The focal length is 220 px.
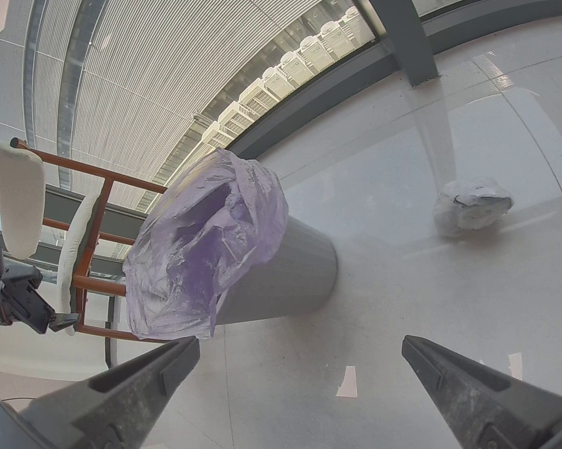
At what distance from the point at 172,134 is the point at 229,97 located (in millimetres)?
263

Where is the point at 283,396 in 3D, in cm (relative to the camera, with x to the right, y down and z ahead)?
(-0.3, 36.8, 38.3)

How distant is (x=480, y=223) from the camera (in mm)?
201

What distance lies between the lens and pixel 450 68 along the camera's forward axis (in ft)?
1.011

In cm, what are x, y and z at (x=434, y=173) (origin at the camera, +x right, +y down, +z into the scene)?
(25.4, -8.8, 30.5)

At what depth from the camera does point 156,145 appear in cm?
73.9

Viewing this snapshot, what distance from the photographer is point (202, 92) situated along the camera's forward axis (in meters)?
0.562

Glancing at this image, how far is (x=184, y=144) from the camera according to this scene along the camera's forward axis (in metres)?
0.746

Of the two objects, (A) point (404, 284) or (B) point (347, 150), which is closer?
(A) point (404, 284)

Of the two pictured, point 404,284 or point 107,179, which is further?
point 107,179

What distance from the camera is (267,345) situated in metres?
0.456

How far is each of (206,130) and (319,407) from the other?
82.6 cm

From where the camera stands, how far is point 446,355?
57mm

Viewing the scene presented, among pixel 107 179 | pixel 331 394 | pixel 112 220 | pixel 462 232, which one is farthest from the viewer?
pixel 112 220

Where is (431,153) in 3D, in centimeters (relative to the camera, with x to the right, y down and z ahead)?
(25.9, -12.9, 31.6)

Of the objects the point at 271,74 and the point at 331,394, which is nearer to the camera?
the point at 331,394

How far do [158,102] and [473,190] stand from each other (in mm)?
785

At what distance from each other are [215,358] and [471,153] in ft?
2.632

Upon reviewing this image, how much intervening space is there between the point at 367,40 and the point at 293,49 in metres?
0.179

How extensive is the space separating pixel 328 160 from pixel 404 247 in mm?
263

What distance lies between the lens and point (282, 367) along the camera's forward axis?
1.343 feet

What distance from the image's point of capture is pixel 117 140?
0.681 meters

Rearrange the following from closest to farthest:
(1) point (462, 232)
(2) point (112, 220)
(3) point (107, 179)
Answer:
1. (1) point (462, 232)
2. (3) point (107, 179)
3. (2) point (112, 220)
